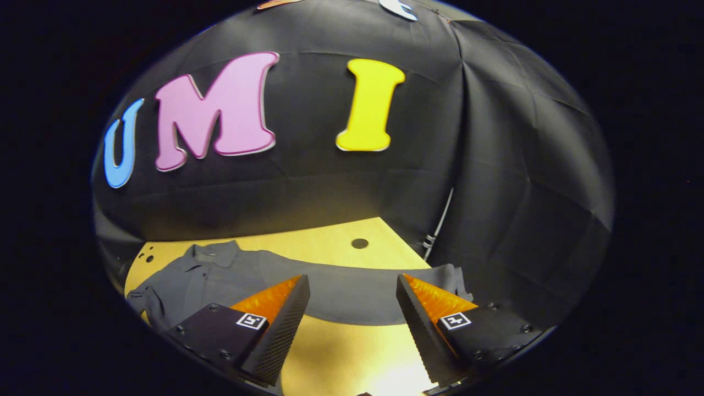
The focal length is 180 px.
pixel 386,75 camera range ... 353 mm
depth at pixel 263,180 ... 427 mm
depth to pixel 307,247 ... 491 mm
